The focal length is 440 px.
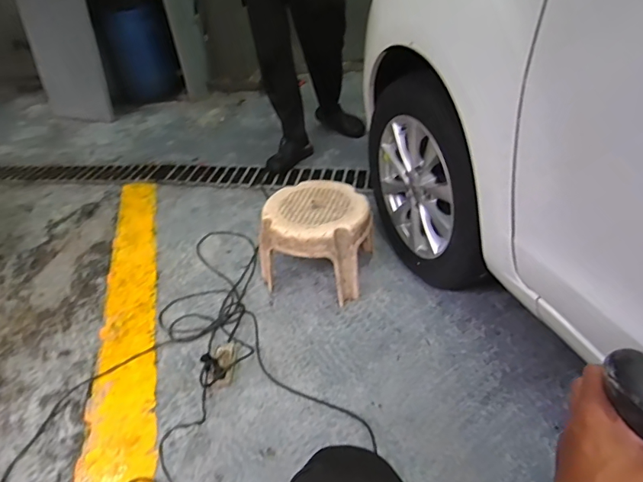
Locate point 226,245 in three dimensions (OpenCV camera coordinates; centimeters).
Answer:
(-35.7, 1.6, 165.1)

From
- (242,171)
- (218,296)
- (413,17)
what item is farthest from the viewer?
(242,171)

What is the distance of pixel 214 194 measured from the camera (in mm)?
2016

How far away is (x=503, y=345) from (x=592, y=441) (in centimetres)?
89.1

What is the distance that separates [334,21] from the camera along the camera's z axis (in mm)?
1893

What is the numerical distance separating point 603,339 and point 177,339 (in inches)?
41.03

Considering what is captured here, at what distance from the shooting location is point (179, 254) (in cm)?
162.7

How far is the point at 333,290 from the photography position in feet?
4.534

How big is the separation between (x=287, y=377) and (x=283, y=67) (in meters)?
1.438

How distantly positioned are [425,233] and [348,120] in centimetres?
118.3

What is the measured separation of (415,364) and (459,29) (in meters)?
0.790

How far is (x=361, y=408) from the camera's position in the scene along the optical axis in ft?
3.405

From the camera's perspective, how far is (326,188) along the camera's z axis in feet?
4.719

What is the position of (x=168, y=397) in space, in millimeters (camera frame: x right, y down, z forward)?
(-387, 398, 1108)

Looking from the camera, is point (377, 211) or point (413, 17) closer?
point (413, 17)

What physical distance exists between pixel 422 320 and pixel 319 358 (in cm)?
32.1

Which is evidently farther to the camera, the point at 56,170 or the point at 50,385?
the point at 56,170

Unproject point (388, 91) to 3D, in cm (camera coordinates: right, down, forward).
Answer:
(19.3, -43.1, 126.1)

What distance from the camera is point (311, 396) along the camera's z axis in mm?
1083

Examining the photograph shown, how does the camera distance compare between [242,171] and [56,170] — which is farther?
[56,170]

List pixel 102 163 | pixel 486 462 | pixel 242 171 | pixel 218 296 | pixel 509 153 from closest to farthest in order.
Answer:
pixel 509 153, pixel 486 462, pixel 218 296, pixel 242 171, pixel 102 163

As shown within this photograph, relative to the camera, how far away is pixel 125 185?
213.6cm

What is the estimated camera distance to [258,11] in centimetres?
183.3
